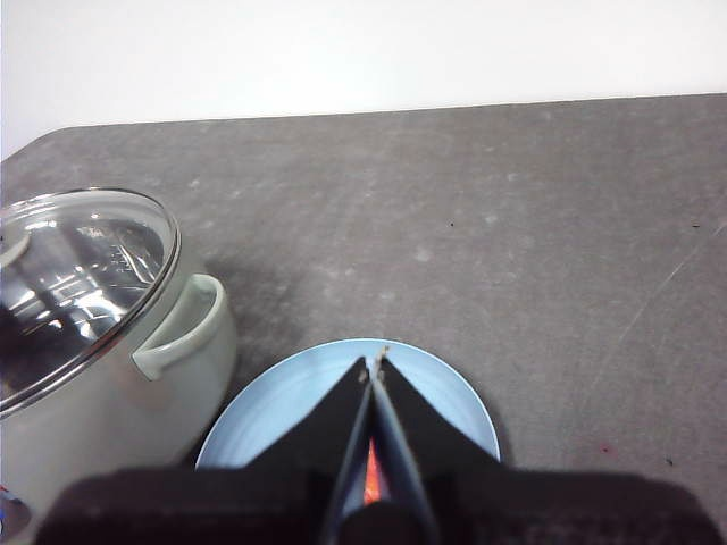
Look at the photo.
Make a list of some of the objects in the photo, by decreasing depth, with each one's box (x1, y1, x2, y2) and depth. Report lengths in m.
- light blue plate: [197, 338, 500, 468], 0.396 m
- white pot with lid: [0, 188, 236, 543], 0.291 m

